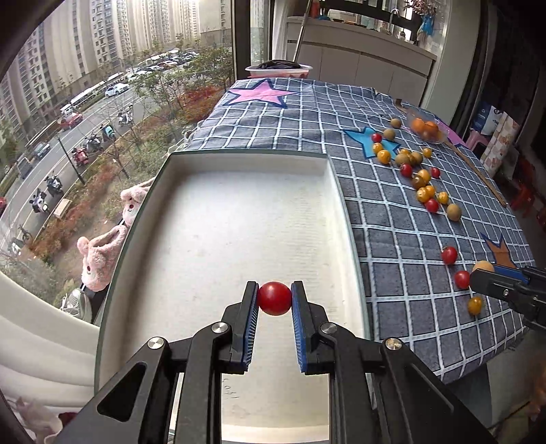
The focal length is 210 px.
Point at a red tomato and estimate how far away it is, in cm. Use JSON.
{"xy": [273, 295], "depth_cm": 10.7}
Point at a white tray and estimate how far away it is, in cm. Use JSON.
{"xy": [222, 219], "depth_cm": 21.9}
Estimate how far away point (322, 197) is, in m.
0.245
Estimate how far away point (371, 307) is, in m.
0.172
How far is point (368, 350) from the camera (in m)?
0.065
